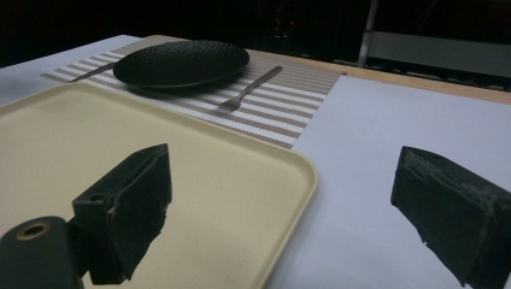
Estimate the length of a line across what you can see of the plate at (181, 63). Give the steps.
Real size ≈ 20.4 cm
Edge pixels: (113, 71), (248, 56)
Size in pixels = √((248 − 113)² + (71 − 56)²) = 136 px
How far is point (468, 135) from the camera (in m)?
0.278
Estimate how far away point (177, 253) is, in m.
0.174
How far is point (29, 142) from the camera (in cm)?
27.4
